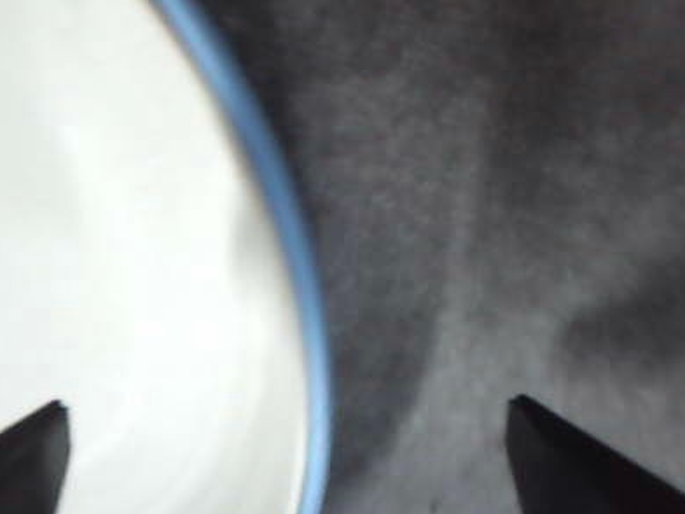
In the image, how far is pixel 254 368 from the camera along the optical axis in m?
0.145

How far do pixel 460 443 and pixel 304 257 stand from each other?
5.0 cm

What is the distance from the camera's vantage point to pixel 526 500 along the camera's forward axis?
117 millimetres

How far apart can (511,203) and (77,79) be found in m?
0.077

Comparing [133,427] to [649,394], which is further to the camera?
[133,427]

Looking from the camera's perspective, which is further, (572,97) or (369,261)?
(369,261)

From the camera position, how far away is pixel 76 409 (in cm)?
16.9

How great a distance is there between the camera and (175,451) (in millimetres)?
164

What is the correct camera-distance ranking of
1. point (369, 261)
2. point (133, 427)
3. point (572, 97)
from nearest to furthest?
1. point (572, 97)
2. point (369, 261)
3. point (133, 427)

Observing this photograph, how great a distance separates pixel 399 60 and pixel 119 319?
0.075 m

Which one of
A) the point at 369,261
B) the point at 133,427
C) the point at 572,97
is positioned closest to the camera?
the point at 572,97

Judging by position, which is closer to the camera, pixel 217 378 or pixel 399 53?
pixel 399 53

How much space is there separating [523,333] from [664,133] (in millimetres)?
40

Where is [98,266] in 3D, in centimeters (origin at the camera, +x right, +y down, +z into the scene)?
(-4.8, 0.2, 15.2)

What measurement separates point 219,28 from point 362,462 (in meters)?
0.090

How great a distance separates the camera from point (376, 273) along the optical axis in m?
0.144

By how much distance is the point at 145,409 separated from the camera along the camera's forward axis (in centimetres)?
16.1

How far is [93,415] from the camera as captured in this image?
0.552ft

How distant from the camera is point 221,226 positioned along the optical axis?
0.137m

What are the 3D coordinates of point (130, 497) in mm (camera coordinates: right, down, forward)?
(-48, 54, 176)

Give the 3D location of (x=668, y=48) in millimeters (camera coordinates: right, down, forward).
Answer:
(45, -29, 113)

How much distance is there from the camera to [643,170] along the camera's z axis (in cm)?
12.1

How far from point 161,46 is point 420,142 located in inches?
1.77
